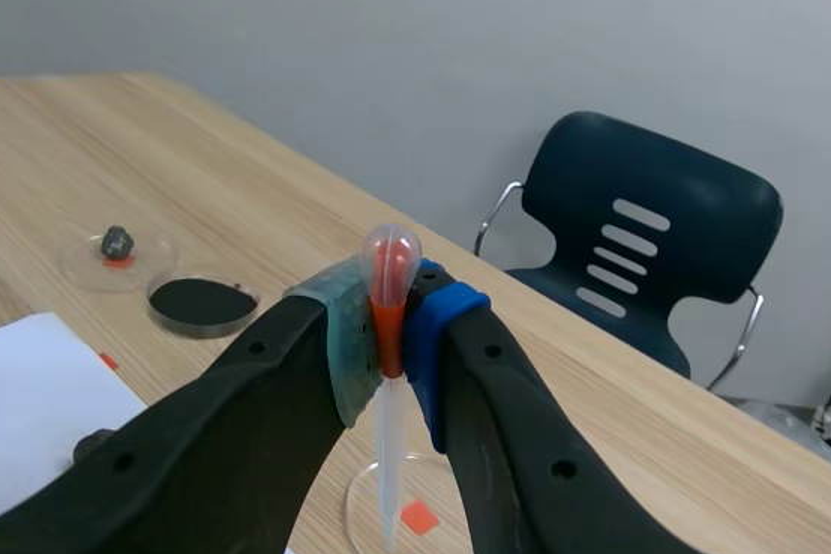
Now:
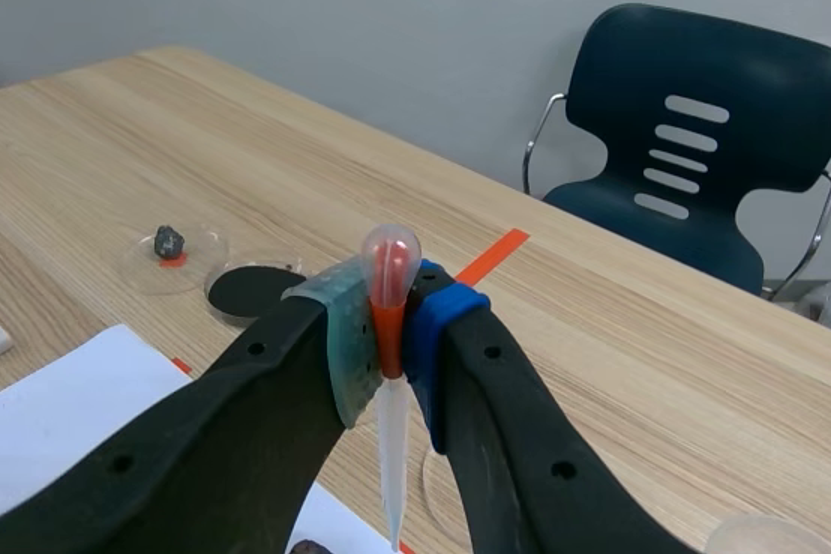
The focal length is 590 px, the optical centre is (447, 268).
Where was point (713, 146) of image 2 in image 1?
[653, 251]
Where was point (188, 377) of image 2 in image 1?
[114, 373]
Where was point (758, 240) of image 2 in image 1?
[686, 348]
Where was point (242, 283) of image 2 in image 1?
[187, 292]
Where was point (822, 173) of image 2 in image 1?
[748, 287]
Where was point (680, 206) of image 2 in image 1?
[618, 305]
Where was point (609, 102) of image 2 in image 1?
[563, 197]
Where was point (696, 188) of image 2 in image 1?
[635, 289]
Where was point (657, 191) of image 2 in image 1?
[598, 287]
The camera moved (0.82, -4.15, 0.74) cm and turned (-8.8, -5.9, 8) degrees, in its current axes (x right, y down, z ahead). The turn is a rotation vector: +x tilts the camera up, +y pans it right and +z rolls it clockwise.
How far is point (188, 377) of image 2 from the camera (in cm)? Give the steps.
Same point in image 1: (114, 373)
Lens distortion: small
Corrected for the turn = (114, 373) rotated by (8.8, 5.9, -8) degrees = (206, 317)
Shift in y = 317 - 377 = -60 px
Pixels from centre = 317 - 268 = 49 px
Depth = (focal length * move down - pixels from centre * move ahead) / shift = (590 * (-4.15) - 49 * 0.74) / (-60) = (-2448.5 - 36.26) / (-60) = -2484.76 / (-60) = 41.4 cm
